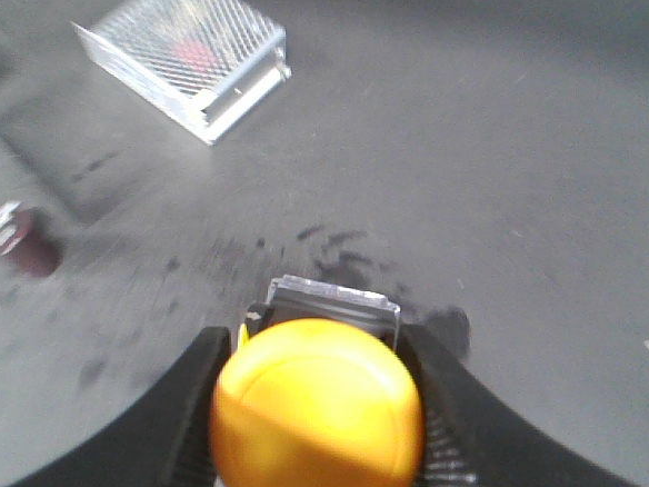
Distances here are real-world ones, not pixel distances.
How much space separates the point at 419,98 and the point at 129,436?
0.414 m

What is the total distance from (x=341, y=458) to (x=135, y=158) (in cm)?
36.2

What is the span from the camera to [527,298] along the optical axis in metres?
0.377

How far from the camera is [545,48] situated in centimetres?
48.2

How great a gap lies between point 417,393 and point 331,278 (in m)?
0.277

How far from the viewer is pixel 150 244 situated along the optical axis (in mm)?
378

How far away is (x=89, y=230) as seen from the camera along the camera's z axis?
379mm

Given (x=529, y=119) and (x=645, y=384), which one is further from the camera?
(x=529, y=119)

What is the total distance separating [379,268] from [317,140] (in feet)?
0.379

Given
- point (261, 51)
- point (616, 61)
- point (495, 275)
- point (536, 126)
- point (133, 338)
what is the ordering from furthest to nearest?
point (616, 61) → point (536, 126) → point (261, 51) → point (495, 275) → point (133, 338)

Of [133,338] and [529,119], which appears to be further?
[529,119]

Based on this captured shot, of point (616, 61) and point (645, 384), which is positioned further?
point (616, 61)

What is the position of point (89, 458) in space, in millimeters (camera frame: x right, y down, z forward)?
(-30, 27, 71)

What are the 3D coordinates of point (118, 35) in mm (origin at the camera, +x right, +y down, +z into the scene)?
(-154, -156, 407)

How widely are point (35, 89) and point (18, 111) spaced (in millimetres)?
24

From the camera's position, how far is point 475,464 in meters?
0.071

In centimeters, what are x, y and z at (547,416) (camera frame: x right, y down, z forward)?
(13.5, 10.5, 34.3)

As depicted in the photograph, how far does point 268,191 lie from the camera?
40.2cm

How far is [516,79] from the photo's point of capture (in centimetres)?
46.4

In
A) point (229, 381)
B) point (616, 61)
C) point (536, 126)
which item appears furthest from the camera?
point (616, 61)

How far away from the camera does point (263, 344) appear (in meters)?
0.096

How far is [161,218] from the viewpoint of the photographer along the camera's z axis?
38.7 centimetres

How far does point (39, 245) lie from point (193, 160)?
0.123 m
